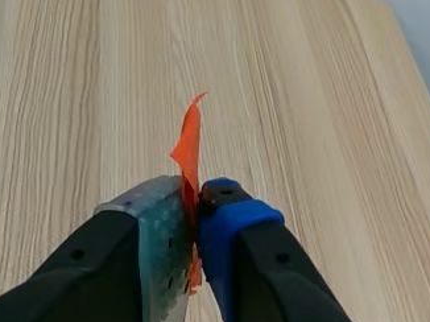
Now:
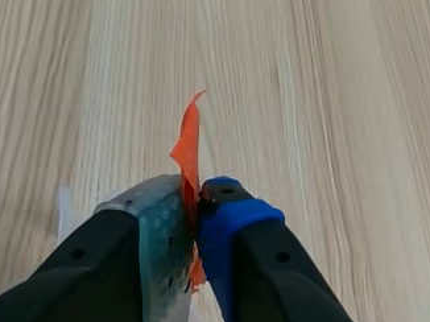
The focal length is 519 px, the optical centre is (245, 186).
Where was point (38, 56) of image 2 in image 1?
[63, 186]
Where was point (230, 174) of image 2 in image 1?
hidden
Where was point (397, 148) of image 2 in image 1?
[354, 215]
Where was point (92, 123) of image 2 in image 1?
hidden
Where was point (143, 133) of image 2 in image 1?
hidden
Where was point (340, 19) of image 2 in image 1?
[299, 111]
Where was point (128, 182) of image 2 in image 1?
hidden
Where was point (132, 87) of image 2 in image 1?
hidden
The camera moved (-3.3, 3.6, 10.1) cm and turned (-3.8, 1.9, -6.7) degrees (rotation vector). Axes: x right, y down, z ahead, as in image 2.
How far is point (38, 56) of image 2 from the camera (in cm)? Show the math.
Same point in image 1: (63, 186)
Lens distortion: small
With the camera's turn undone = (63, 186) rotated by (3.8, -1.9, 6.7) degrees = (46, 129)
Disparity in y = 129 - 56 = 73 px
Pixels from centre = 129 - 186 = -57 px
Depth = (focal length * move down - pixels from centre * move ahead) / disparity = (519 * 3.6 - (-57) * 10.1) / 73 = (1868.4 - (-575.7)) / 73 = 2444.1 / 73 = 33.5 cm
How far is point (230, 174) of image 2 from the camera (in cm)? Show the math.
Same point in image 1: hidden, so can't triangulate
Depth by eye ~ 33.9 cm
